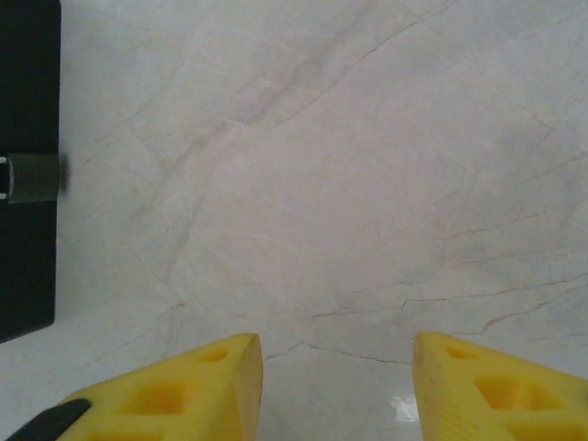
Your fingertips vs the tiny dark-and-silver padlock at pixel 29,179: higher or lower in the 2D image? lower
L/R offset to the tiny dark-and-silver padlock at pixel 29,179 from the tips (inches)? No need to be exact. 8 to the left
